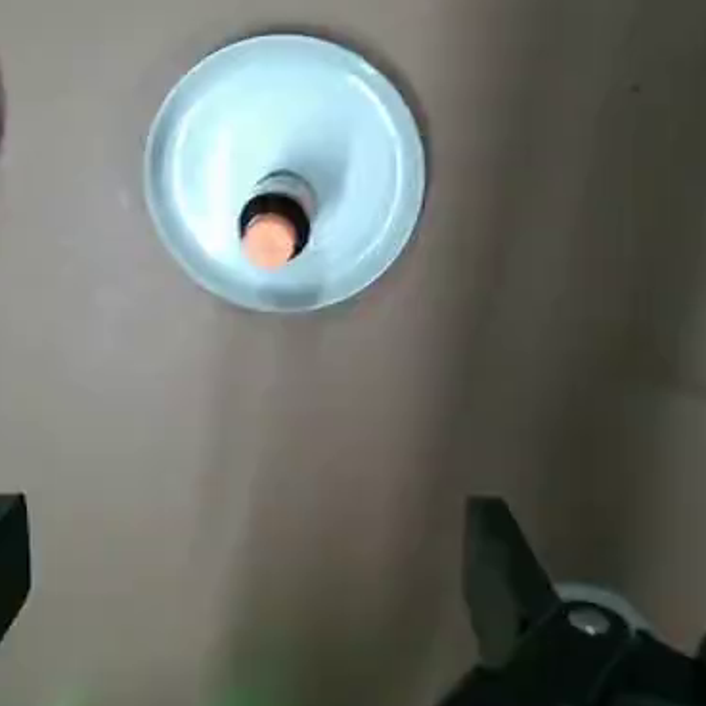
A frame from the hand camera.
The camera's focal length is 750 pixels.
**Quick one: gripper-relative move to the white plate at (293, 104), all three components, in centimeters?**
0.4 to the right, 11.6 up, 35.2 forward

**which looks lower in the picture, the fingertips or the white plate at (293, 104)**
the fingertips

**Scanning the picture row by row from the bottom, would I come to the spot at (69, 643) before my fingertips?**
yes

